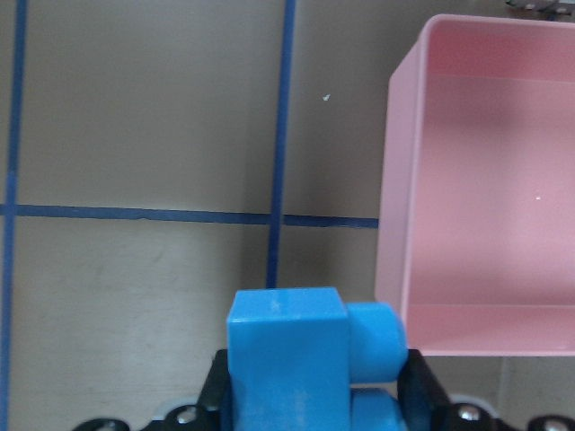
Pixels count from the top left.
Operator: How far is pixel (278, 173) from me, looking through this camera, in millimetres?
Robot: ~392 millimetres.
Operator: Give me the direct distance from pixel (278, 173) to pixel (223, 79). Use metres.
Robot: ~0.100 metres.
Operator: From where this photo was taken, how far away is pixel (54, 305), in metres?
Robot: ~0.385 metres.
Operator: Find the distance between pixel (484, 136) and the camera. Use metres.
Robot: ~0.400 metres.
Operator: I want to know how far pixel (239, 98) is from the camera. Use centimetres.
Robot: ~38.6 centimetres.
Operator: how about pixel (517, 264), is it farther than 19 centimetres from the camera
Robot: Yep.
